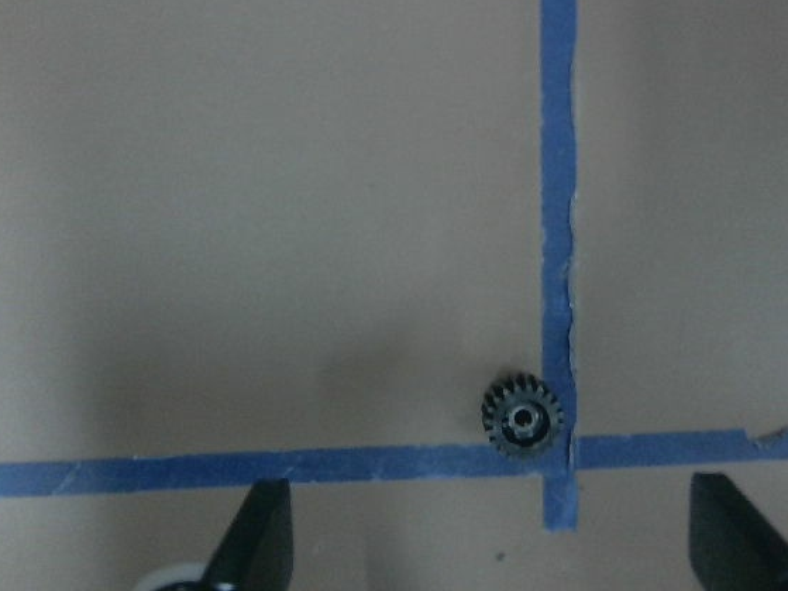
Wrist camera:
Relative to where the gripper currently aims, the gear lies 1 centimeter right and 1 centimeter up.
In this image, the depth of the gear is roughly 18 centimeters.
